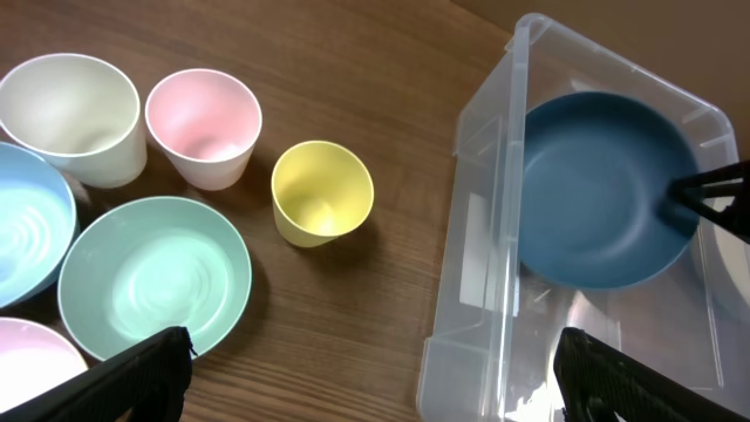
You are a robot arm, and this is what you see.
Question: Horizontally in the photo, is the path from the yellow cup at pixel [321, 182] to the light blue bowl at pixel [38, 204] to the right or to the left?
Answer: left

Question: Which 3D move takes the pale pink bowl at pixel [42, 361] to the yellow cup at pixel [321, 182], stated as camera left/right, up/down and forward/back distances?
Answer: right 180 mm / up 129 mm / forward 84 mm

Question: What's the sideways direction that gets the gripper clear of the pink cup at pixel [204, 117]?
Answer: right

Question: If the pale pink bowl at pixel [42, 361] were slid to the light blue bowl at pixel [38, 204], which way would it move in the image, down or up?
Answer: up

Question: Is the pink cup at pixel [204, 117] down or up from the yellow cup at pixel [321, 182], going by the image?
Answer: up

